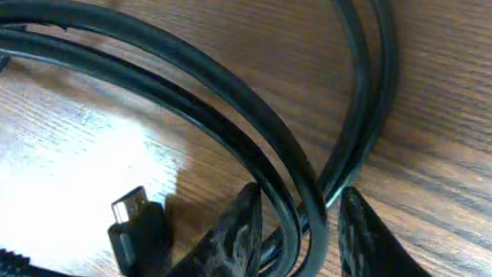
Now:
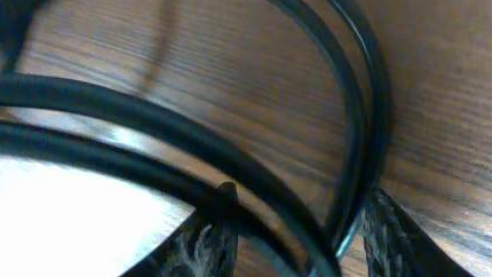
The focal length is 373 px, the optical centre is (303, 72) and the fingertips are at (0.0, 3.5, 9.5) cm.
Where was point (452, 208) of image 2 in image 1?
[465, 175]
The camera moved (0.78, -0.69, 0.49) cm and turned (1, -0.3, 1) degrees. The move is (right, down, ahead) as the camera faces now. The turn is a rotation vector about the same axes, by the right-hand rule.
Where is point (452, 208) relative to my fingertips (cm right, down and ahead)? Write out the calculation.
Match in image 1: (465, 175)
Lens distortion: small
Corrected for the turn = (465, 175) rotated by (-1, 0.3, -1) degrees = (470, 179)
Shift in y = 179 − 208 = -29 px
Pixels from centre = 179 − 72 = 107 px
Depth = (focal length × move down − pixels from centre × move ahead) ÷ shift = (373 × (-0.69) − 107 × 0.49) ÷ (-29) = (-257.37 − 52.43) ÷ (-29) = -309.8 ÷ (-29) = 10.7 cm
Right of the camera = (x − centre x) × depth ÷ focal length = (452 − 303) × 10.7 ÷ 373 = 4.3 cm
Down from the camera = (y − centre y) × depth ÷ focal length = (208 − 72) × 10.7 ÷ 373 = 3.9 cm
From the fingertips = (right, down, depth) − fingertips = (4.3, 3.9, 10.7) − (0.0, 3.5, 9.5) = (4.3, 0.4, 1.2) cm
Between the fingers? maybe
